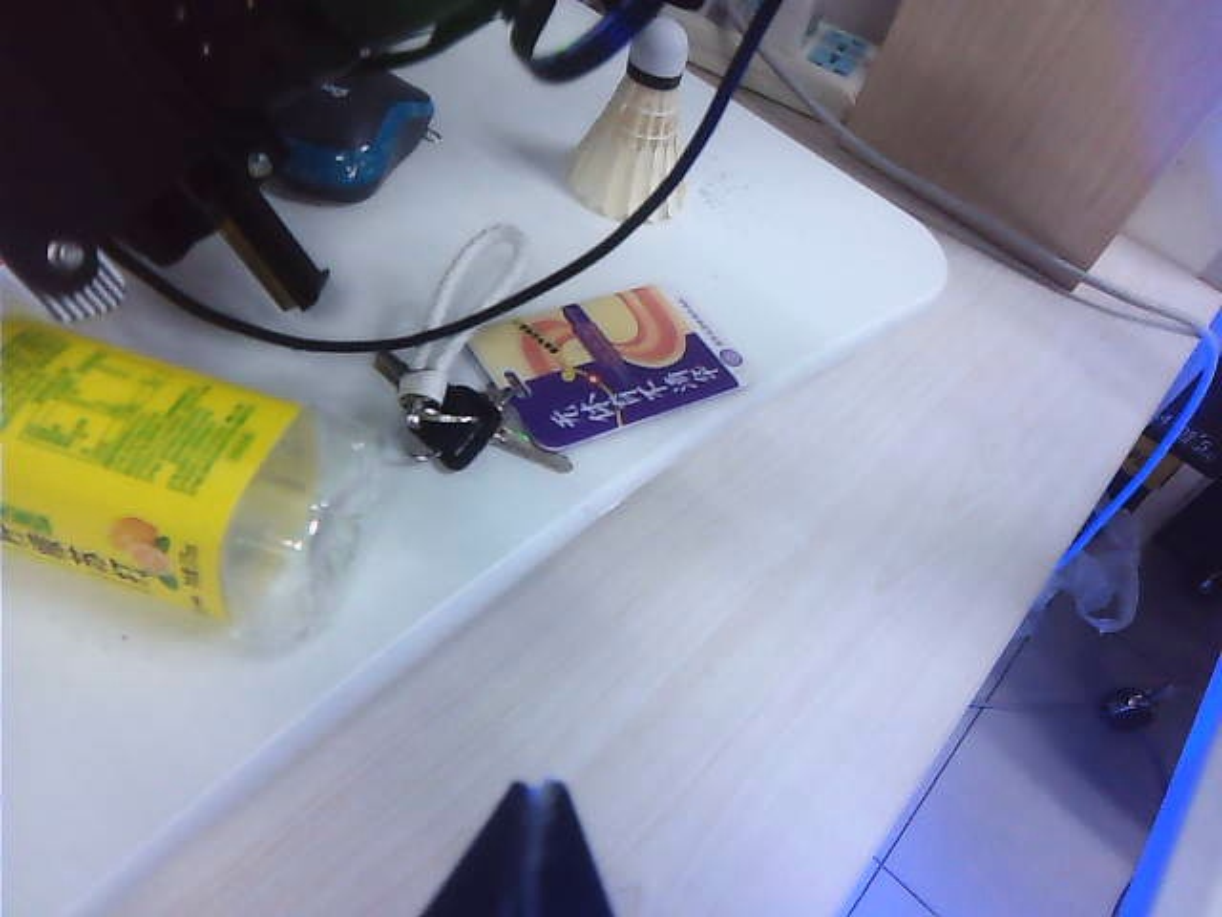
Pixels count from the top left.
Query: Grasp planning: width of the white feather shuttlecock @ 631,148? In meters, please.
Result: Somewhere near 0.036 m.
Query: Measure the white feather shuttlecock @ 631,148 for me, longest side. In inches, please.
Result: I'd say 3.4 in.
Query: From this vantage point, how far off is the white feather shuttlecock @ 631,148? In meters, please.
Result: Close to 0.406 m.
